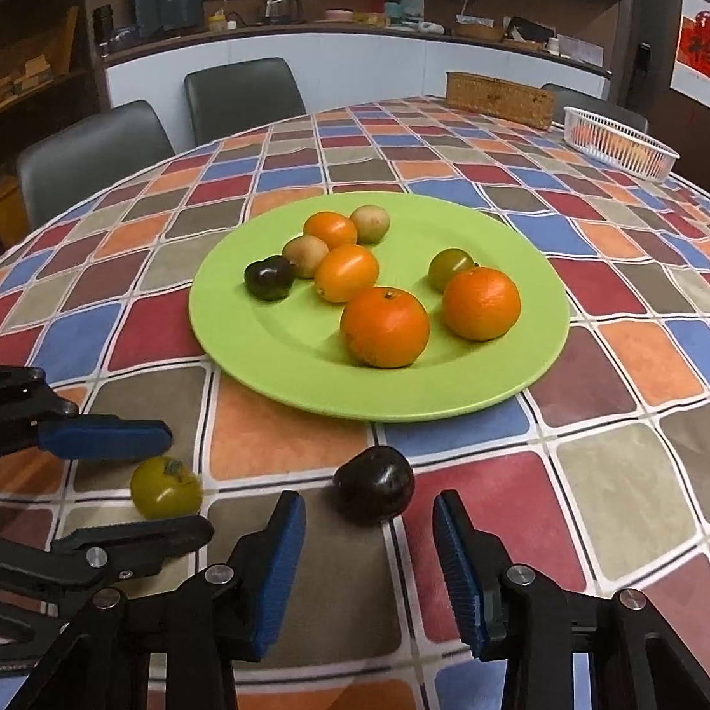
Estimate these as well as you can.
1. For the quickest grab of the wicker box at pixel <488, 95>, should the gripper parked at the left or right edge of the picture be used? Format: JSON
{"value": "right"}
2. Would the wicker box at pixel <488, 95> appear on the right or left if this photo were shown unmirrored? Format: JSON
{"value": "right"}
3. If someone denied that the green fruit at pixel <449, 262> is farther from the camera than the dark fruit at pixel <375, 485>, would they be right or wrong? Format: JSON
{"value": "wrong"}
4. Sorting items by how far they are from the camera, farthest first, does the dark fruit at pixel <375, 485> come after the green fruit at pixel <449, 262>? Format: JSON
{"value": "yes"}
